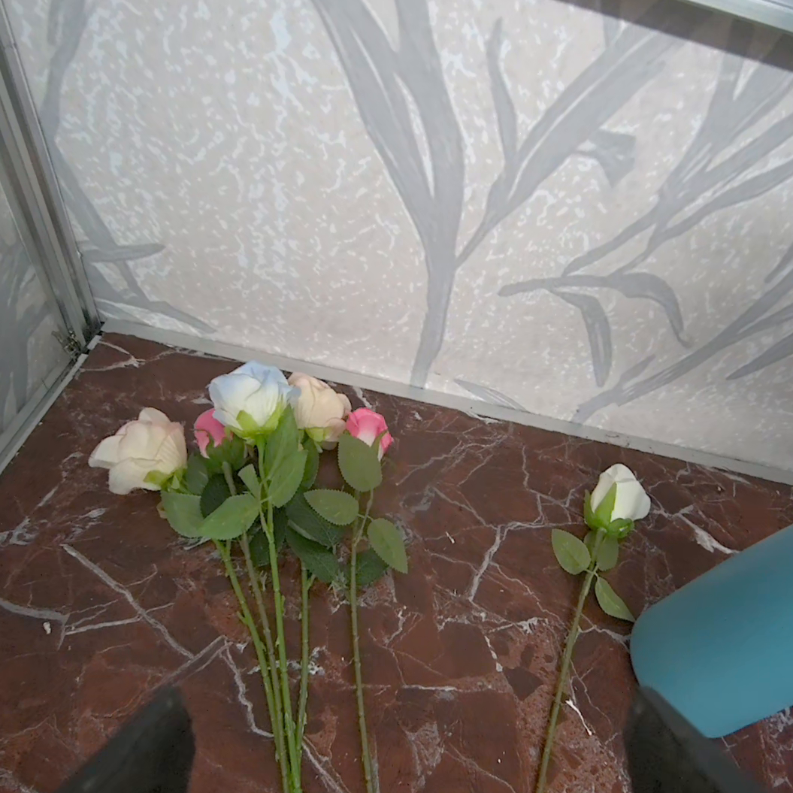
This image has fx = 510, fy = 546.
If you covered the left half of this photo with your hand, would most of the thin green stem at <591, 570> still be visible? Answer: yes
If you stood opposite the camera facing the lens, which side is the thin green stem at <591, 570> on, right or left? Answer: left
